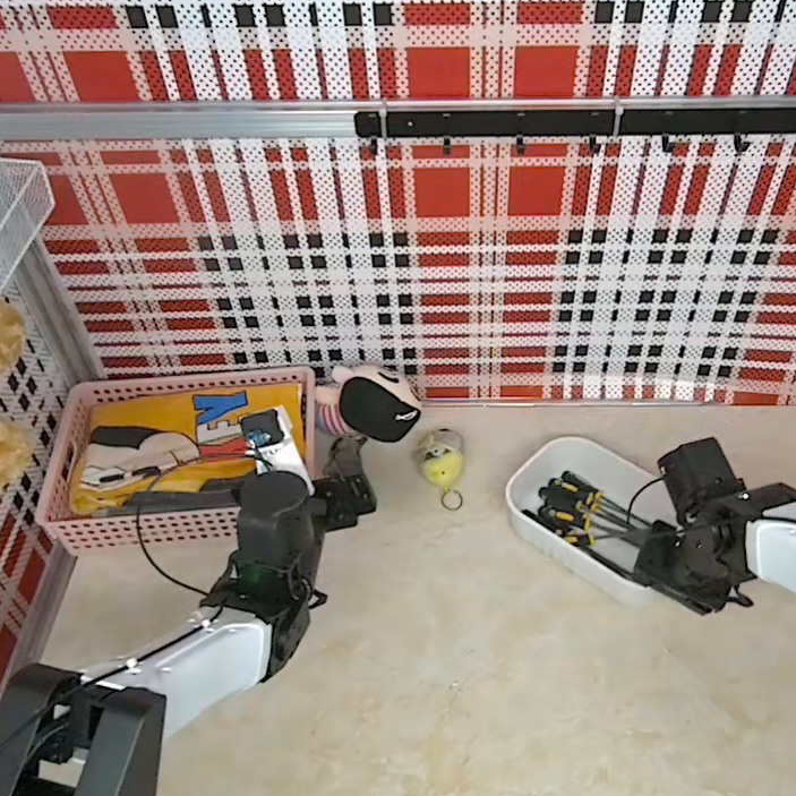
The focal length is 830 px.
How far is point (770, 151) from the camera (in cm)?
97.5
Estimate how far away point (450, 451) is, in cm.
112.8
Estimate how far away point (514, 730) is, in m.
0.918
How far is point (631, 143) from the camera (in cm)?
96.7
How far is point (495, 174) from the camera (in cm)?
99.5
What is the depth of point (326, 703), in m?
0.943
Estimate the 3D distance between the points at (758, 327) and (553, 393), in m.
0.311
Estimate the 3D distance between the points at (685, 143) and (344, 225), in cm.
42.5
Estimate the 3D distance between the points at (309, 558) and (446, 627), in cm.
28.8
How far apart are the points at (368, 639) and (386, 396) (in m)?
0.314
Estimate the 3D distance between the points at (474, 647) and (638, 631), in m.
0.200
